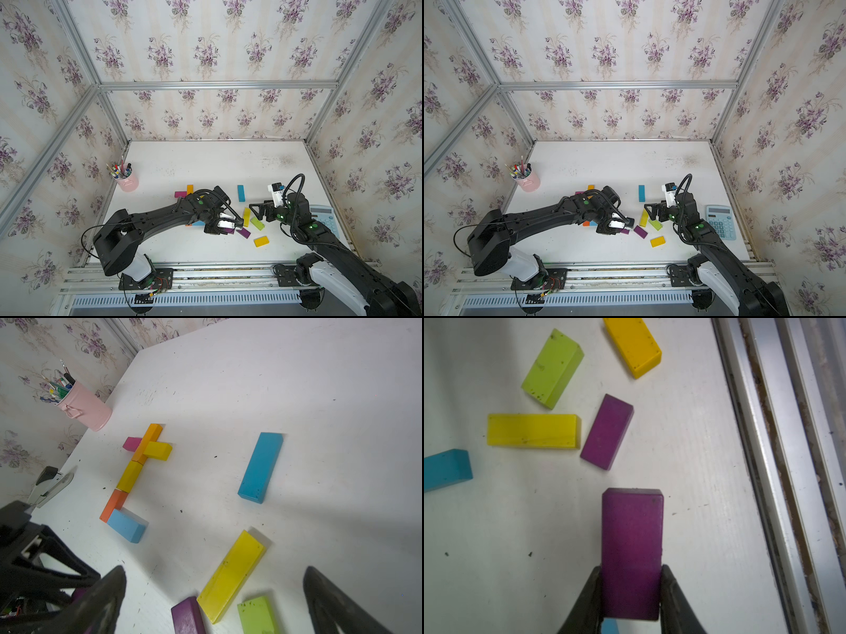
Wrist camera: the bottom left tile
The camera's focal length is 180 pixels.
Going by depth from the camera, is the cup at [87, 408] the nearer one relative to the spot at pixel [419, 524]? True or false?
False.

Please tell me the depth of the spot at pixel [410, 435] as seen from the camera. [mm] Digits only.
178

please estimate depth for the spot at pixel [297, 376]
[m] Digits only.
0.277

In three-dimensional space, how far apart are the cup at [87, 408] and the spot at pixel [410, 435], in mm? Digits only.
672

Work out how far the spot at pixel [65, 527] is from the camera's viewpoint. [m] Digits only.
0.419

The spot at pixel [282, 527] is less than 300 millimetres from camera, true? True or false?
True.

